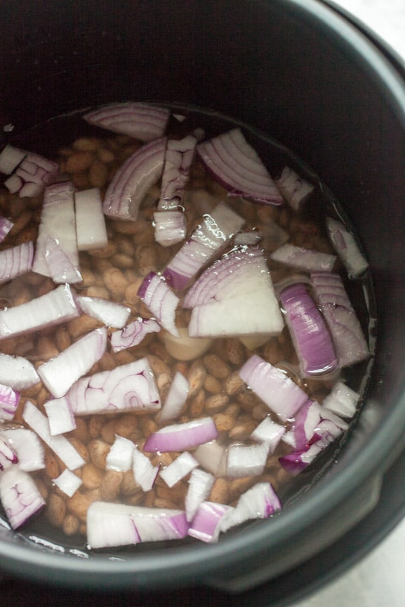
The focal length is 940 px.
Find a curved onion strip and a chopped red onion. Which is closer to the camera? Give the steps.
Curved onion strip: at (131, 119), depth ≈ 45.6 cm
Chopped red onion: at (131, 525), depth ≈ 38.7 cm
Comparison: 38.7 < 45.6
Closer: chopped red onion
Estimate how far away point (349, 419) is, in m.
0.405
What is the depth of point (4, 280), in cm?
43.1
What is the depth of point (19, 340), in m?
0.420
